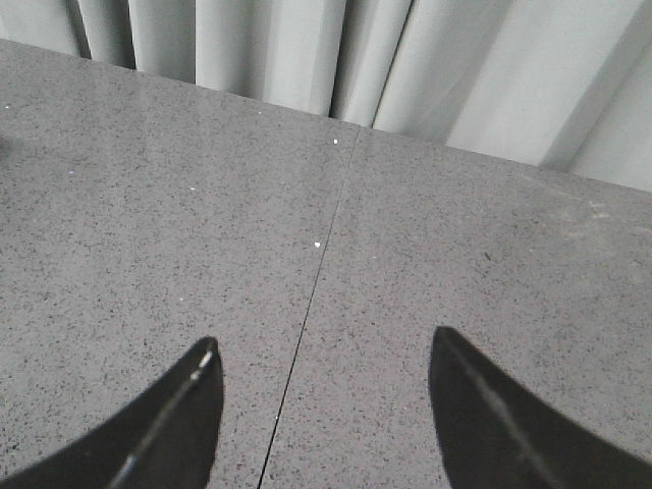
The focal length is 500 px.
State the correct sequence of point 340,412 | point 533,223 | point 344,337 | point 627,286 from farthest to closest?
point 533,223 → point 627,286 → point 344,337 → point 340,412

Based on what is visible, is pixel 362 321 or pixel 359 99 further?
pixel 359 99

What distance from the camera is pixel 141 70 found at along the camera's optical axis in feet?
2.265

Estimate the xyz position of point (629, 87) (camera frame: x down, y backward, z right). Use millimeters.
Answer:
(-180, -625, 378)

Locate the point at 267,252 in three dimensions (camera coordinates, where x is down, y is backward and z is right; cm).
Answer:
(1.9, -49.2, -5.4)

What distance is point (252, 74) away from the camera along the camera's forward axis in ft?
2.244

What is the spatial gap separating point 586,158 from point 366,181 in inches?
13.15

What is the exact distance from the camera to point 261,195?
54.9 centimetres

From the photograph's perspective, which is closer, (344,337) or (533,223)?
(344,337)

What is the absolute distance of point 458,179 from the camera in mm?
620

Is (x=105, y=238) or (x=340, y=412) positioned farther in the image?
(x=105, y=238)

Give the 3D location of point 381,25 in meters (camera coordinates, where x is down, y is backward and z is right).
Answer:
(-0.235, -0.574, 0.067)

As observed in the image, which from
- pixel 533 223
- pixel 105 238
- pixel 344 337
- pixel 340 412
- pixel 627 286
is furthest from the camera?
pixel 533 223

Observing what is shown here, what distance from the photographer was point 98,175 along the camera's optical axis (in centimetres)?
53.2

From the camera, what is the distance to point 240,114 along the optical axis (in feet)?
2.133

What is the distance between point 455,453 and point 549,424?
0.092ft

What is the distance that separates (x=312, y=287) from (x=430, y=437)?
0.533 ft

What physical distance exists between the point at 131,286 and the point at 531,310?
37.3cm

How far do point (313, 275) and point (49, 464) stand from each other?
414mm

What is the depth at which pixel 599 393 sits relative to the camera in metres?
0.434

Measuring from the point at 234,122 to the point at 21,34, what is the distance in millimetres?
323

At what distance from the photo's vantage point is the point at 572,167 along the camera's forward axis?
0.712 m

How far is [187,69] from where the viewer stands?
2.320ft
